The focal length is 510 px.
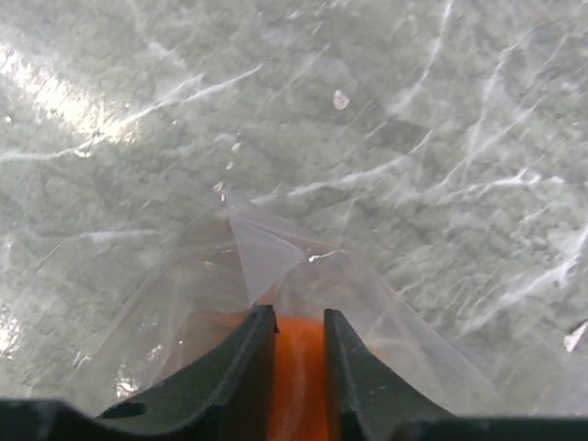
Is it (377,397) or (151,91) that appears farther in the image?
(151,91)

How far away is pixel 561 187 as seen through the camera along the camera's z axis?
0.798 ft

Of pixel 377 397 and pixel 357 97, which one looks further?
pixel 357 97

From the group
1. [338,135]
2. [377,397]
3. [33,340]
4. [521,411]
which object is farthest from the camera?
[521,411]

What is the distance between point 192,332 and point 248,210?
5.1cm

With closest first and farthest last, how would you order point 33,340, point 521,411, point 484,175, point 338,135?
point 33,340, point 338,135, point 484,175, point 521,411

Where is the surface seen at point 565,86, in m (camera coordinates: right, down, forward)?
(0.129, -0.064, 0.238)

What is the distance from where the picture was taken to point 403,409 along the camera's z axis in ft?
0.252

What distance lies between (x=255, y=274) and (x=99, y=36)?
0.098m

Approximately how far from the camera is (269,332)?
4.96 inches

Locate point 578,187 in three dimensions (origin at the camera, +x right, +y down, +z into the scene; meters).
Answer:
(0.141, -0.017, 0.247)

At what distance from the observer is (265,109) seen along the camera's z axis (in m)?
0.194

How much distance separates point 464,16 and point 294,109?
0.087 metres

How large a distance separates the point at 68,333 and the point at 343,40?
0.488 ft

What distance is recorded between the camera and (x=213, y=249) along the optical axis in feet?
0.630

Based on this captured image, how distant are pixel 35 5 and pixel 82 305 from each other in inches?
3.86

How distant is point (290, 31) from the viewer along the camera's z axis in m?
0.195

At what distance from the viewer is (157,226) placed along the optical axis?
185 mm

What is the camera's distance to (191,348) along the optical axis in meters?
0.192

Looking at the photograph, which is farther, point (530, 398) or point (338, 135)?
point (530, 398)

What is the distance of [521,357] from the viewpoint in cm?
24.5

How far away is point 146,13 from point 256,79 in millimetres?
42

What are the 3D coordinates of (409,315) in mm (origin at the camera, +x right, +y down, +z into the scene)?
(51, 42, 222)
